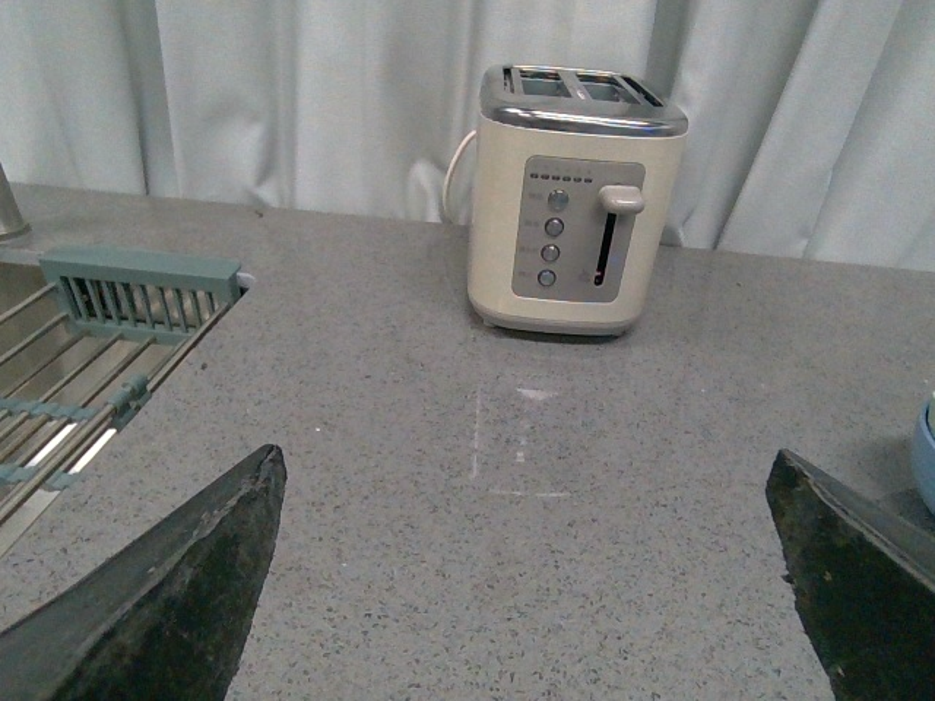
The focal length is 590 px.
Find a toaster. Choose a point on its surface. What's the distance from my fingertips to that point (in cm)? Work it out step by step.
Where the fingertips would meet: pixel (526, 465), depth ≈ 10.2 cm
Toaster: pixel (579, 146), depth ≈ 39.7 cm
Forward = object depth − fingertip depth = 39.7 − 10.2 = 29.5 cm
Right of the fingertips ≈ 6.6 cm
Down from the fingertips ≈ -16.3 cm
Total distance = √(forward² + right² + down²) = √(29.5² + 6.6² + (-16.3)²) = 34.3 cm
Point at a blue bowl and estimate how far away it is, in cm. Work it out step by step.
Location: (924, 444)
Opposite edges: (923, 408), (923, 500)
Size in pixels = 500 − 408 = 92 px
Real size ≈ 5.6 cm
Depth = focal length × real size / size in pixels = 590 × 5.6 / 92 = 35.9 cm
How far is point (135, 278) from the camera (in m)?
0.576
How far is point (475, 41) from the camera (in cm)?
60.2
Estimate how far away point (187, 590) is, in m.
0.071
